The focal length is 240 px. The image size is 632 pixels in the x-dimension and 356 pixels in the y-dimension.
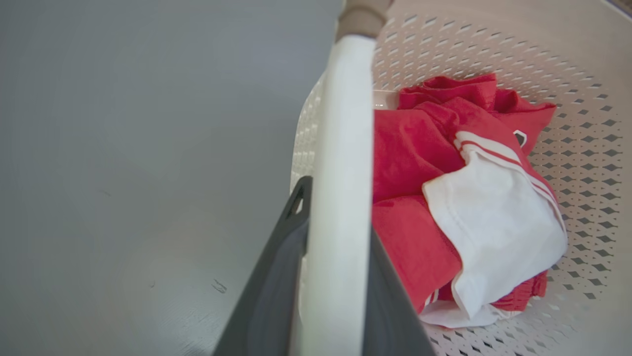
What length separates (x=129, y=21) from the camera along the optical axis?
0.315m

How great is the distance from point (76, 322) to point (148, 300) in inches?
3.27

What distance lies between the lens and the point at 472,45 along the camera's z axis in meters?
0.162

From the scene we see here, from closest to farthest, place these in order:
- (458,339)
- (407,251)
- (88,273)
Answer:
1. (407,251)
2. (458,339)
3. (88,273)

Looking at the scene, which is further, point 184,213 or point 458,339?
point 184,213

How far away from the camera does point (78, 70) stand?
29.2 centimetres

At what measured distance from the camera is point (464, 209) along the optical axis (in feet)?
0.462

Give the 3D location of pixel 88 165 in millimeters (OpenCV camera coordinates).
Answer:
(-286, -6, 290)

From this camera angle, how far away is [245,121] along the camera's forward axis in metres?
0.356

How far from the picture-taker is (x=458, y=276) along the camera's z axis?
14.8 cm

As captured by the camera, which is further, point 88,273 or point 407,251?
point 88,273

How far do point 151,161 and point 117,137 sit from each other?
51 millimetres

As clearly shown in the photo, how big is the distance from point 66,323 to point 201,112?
295 millimetres

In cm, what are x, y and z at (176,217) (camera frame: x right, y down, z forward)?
(-18.7, 6.3, 32.0)

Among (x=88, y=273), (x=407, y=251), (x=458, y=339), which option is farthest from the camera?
(x=88, y=273)

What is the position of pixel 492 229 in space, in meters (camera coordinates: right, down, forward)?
(0.111, 0.037, 0.146)

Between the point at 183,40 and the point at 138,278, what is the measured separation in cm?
32.6

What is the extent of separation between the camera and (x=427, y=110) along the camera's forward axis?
0.518 feet

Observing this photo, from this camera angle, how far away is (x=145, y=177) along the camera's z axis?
31.2cm

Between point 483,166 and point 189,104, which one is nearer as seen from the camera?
point 483,166

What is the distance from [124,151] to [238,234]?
185 mm

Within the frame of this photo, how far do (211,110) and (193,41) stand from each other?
0.341 feet

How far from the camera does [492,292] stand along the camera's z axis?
16.0 cm
